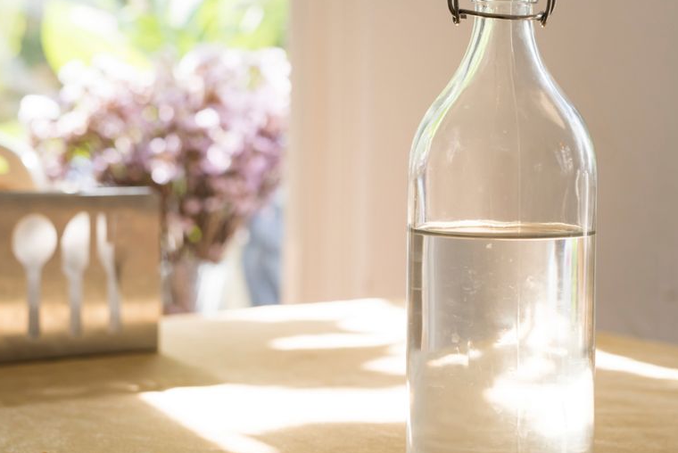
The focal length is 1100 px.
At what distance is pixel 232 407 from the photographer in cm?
86

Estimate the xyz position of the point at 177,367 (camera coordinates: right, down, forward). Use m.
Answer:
(-0.15, 0.13, 1.03)

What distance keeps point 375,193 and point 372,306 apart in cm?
83

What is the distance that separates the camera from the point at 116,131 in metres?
2.86

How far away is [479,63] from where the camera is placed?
0.60 metres

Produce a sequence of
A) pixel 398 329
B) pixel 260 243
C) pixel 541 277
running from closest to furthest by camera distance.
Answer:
pixel 541 277, pixel 398 329, pixel 260 243

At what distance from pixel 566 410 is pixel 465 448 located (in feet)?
0.19

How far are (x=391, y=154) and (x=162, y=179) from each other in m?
0.81

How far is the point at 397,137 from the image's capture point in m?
2.20

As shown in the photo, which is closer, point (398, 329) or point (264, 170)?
point (398, 329)

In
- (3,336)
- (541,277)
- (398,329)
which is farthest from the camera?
(398,329)

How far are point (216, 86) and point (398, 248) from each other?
3.04 feet

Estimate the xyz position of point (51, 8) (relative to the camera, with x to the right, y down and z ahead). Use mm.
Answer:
(-918, -697, 3519)

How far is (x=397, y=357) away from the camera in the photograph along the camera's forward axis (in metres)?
1.08

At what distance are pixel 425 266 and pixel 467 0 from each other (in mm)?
1133

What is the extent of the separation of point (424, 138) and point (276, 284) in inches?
124

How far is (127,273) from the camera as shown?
3.56 feet

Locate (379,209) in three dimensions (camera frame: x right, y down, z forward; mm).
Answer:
(84, -36, 2270)

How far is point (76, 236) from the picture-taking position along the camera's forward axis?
1.07m

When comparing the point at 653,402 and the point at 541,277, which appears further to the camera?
the point at 653,402

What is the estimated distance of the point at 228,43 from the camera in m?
3.84

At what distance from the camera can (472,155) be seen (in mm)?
588

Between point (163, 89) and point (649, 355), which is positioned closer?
point (649, 355)
